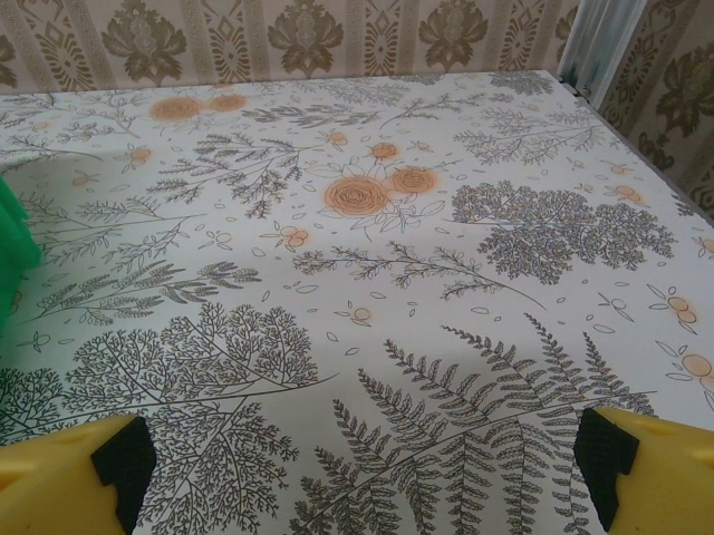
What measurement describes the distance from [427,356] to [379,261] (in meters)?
0.062

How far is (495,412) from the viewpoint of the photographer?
180 millimetres

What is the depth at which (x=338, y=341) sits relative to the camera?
0.202 m

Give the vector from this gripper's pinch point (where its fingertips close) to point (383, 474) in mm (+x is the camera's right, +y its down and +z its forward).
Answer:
(7, 42, 69)

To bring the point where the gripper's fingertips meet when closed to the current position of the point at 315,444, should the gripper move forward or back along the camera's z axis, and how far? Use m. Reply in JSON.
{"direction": "forward", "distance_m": 0.076}

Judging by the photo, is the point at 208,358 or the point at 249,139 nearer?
the point at 208,358

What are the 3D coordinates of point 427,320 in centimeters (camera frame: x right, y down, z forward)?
(3.3, 2.6, 21.2)

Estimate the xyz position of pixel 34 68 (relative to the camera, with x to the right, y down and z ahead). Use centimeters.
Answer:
(-27.9, -17.0, 36.8)

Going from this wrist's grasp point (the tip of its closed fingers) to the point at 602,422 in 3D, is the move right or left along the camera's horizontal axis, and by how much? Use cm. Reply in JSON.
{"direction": "right", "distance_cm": 4.7}

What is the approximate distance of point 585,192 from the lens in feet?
0.939

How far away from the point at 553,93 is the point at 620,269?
8.47 inches

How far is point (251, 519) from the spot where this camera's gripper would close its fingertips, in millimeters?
88

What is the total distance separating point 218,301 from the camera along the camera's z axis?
0.708 feet

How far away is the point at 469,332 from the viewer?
0.681ft

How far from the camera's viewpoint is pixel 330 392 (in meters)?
0.185

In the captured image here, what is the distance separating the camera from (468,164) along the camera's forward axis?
0.998 ft

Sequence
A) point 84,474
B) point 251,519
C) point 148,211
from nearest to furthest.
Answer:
point 84,474, point 251,519, point 148,211

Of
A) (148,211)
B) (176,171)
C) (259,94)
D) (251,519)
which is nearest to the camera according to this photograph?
(251,519)

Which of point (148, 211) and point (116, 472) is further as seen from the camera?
point (148, 211)

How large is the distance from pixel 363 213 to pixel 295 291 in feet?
0.234

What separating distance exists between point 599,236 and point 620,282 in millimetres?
36

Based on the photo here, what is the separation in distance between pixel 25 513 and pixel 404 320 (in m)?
0.166

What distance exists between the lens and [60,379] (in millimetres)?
185

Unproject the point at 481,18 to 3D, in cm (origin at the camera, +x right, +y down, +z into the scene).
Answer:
(11.1, -22.9, 39.7)

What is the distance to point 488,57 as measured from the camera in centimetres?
42.6

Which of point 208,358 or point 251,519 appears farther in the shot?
point 208,358

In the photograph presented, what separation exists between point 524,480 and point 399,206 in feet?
0.538
